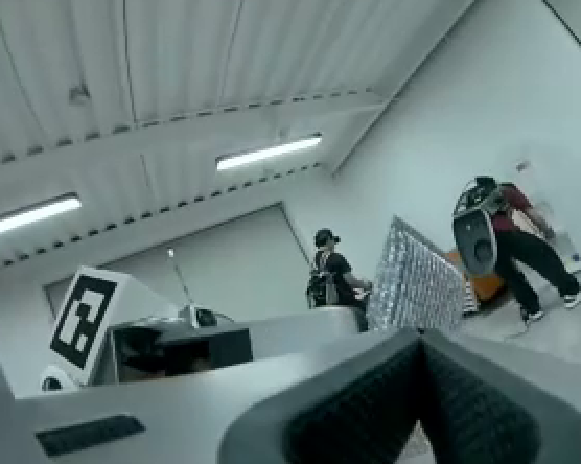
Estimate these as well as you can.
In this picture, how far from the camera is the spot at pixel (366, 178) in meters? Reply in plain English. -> The distance from the camera to the spot at pixel (366, 178) is 4.50 metres.
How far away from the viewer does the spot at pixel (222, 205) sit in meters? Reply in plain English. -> The spot at pixel (222, 205) sits 4.71 metres from the camera.
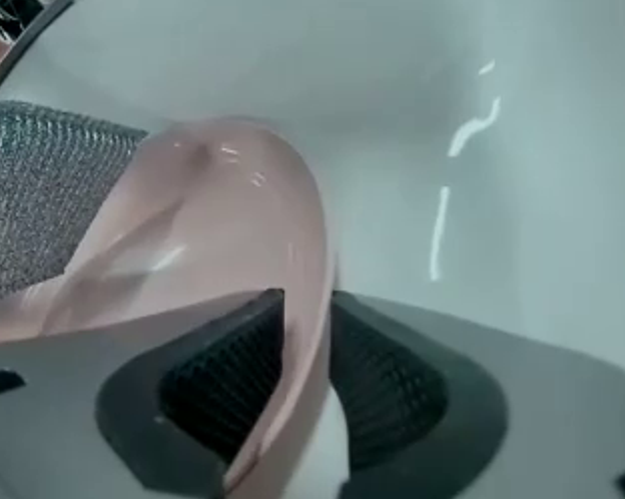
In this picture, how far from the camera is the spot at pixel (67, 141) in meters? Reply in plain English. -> The distance from the camera to the spot at pixel (67, 141) is 0.10 metres.
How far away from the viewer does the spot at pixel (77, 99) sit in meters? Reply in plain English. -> The spot at pixel (77, 99) sits 0.21 metres from the camera.
